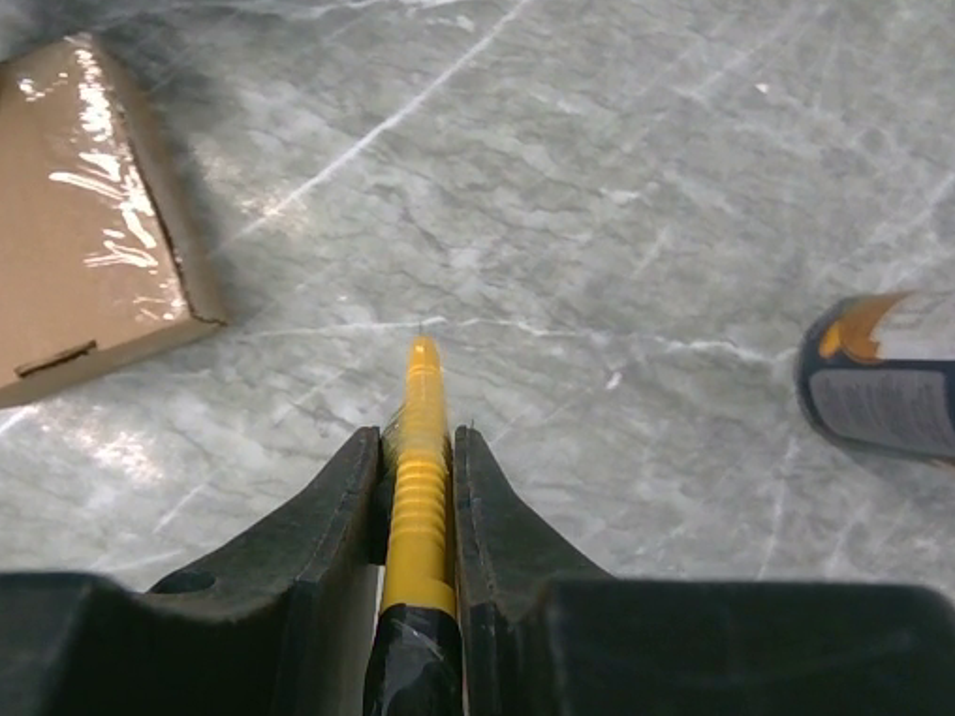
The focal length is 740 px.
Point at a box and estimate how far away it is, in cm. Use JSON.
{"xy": [38, 260], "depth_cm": 26.2}
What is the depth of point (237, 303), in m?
0.328
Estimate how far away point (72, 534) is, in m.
0.324
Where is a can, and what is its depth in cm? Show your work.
Position in the image: (910, 376)
Endpoints: (912, 292), (912, 457)
Size in pixels = 457 − 292 = 165 px
Actual size ≈ 6.4 cm
Distance = focal length × actual size ÷ size in pixels = 740 × 6.4 ÷ 165 = 28.7 cm
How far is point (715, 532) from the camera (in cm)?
34.3
